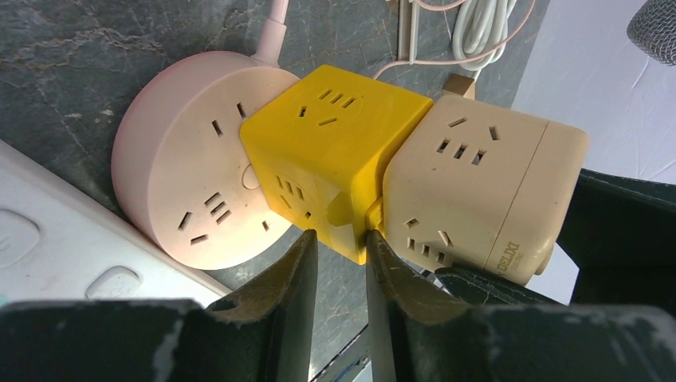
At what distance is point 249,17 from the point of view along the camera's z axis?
159mm

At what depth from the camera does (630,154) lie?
588mm

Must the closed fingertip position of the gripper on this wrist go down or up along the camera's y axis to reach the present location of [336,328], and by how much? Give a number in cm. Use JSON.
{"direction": "down", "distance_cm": 14.3}

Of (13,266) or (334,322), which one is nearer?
(13,266)

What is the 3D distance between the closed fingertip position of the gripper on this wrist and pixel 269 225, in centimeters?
5.3

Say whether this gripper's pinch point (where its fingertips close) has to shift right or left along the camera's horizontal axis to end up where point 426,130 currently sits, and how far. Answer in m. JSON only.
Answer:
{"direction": "right", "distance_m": 0.033}

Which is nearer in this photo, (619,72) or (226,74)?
(226,74)

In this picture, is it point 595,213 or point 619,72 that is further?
point 619,72

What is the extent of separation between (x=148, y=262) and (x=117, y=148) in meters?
0.045

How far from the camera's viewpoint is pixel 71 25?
11.2cm

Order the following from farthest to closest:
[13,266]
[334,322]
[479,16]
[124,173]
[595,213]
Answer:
[334,322]
[479,16]
[595,213]
[124,173]
[13,266]

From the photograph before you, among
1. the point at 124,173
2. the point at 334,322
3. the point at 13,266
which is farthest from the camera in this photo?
the point at 334,322

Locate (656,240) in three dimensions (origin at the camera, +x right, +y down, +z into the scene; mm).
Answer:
(131, 20, 143)

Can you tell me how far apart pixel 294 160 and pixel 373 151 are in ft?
0.096

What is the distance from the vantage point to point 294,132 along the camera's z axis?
0.441ft

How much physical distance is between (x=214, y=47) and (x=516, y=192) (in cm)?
13.6

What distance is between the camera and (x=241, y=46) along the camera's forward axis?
0.163m

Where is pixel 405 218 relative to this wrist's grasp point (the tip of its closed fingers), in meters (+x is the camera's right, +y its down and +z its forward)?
(0.025, -0.009, -0.018)

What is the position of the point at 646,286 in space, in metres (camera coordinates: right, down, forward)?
(0.133, 0.041, 0.150)

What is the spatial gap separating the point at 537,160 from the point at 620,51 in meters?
0.621

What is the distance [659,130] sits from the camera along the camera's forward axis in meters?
0.554

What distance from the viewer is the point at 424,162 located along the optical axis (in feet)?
0.396

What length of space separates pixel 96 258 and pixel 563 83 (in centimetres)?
72.4

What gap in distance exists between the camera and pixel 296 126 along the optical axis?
0.448ft

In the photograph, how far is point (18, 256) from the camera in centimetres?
10.0

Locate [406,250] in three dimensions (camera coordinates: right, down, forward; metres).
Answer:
(0.026, 0.024, 0.144)

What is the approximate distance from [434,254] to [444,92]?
0.277 m
